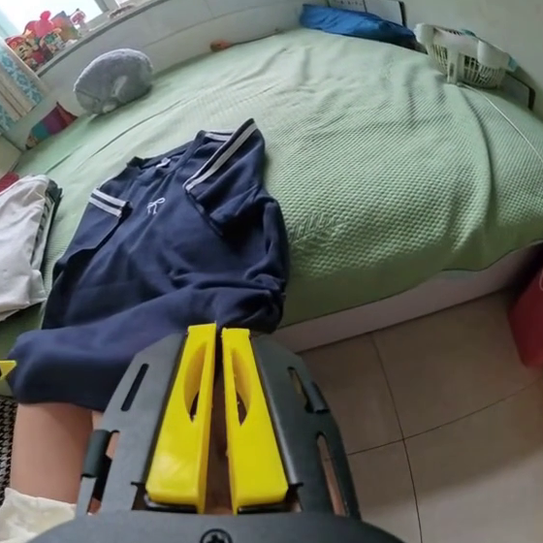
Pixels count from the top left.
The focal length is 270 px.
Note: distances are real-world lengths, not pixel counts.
Q: Straight-line distance, pixel column 391, row 423 to pixel column 102, row 178?
A: It's about 39.4 in.
Q: What distance separates pixel column 14, row 300 from the camera?
A: The depth is 14.6 in.
Q: Which of these is closer to the viewer: pixel column 83, row 112 or pixel column 67, row 221?
A: I'd say pixel column 67, row 221.
Q: Please tell me the depth of pixel column 391, row 423 as seen from the camera.
A: Somewhere near 23.7 in.
Q: Pixel column 260, row 154 further away than pixel column 370, row 277? (Y/N)
A: Y
Q: How far is pixel column 102, row 178 from where the picture was taken?
A: 24.7 in from the camera.
